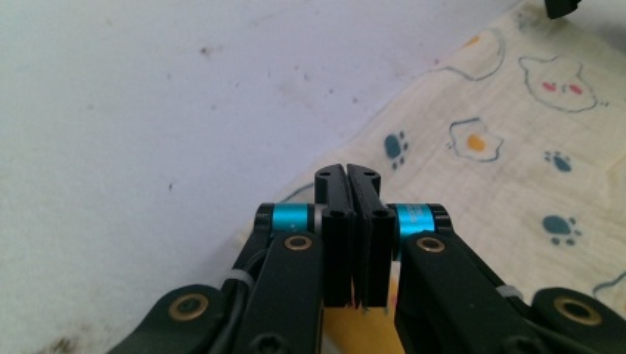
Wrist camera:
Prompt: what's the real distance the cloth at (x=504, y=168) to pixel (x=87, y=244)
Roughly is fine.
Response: around 0.19m

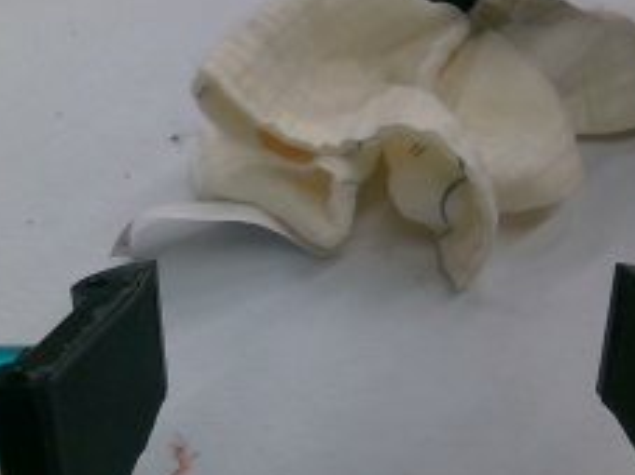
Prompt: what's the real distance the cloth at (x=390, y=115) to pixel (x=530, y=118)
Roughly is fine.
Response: around 0.06m

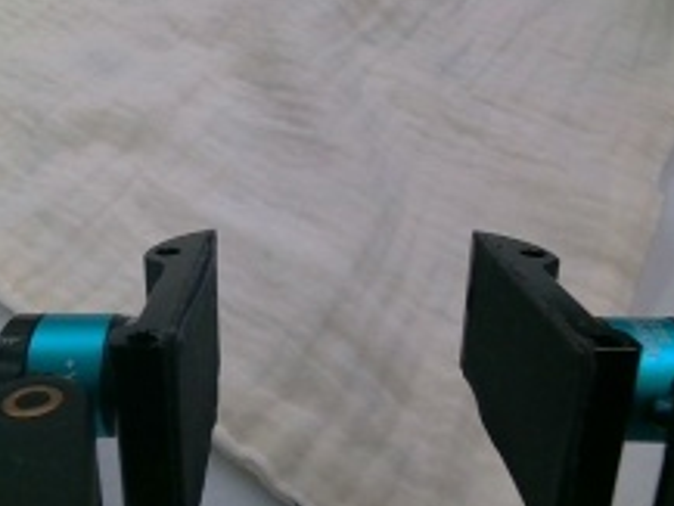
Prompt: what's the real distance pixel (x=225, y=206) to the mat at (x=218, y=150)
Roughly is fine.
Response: around 0.02m

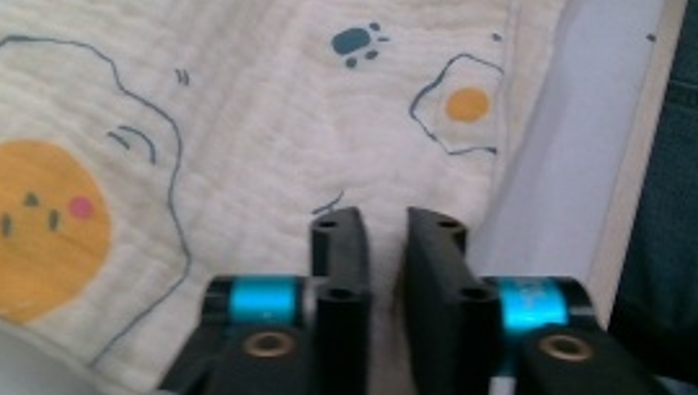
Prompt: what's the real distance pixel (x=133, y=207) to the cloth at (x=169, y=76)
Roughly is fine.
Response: around 0.04m

